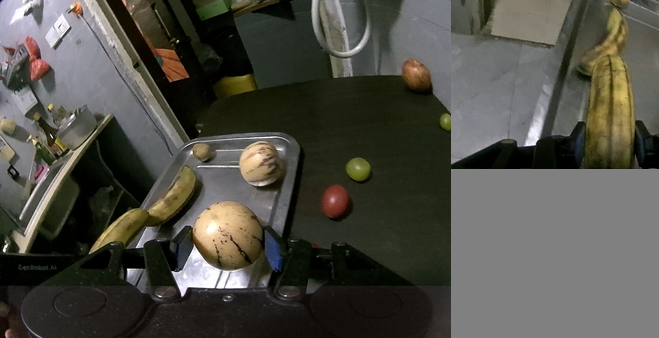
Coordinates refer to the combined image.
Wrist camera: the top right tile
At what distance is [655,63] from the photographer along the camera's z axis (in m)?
0.266

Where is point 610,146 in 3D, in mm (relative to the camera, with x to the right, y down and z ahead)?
(30, 35, 121)

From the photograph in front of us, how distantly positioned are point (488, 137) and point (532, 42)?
1.688 ft

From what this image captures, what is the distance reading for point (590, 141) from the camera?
13.0 centimetres

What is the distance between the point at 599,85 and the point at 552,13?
1160 mm

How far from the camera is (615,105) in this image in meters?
0.132

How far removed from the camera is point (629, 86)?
0.476ft

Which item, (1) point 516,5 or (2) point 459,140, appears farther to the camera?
(1) point 516,5

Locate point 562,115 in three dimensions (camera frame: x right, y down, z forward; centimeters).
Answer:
(0.6, 2.9, 21.3)

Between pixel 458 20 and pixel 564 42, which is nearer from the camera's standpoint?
pixel 564 42

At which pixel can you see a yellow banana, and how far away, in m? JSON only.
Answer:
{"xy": [609, 104], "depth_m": 0.133}

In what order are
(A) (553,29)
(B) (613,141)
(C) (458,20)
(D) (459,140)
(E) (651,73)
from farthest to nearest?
(A) (553,29), (C) (458,20), (D) (459,140), (E) (651,73), (B) (613,141)

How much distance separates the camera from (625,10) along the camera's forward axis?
0.970ft

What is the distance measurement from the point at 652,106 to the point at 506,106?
816 mm

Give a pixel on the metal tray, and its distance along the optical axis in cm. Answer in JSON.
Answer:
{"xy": [564, 55], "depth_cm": 23.0}

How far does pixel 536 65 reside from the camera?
109.9 centimetres

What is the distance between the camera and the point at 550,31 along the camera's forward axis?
1.182 m

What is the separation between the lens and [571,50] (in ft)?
0.802

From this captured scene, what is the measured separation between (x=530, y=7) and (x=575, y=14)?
3.430 ft
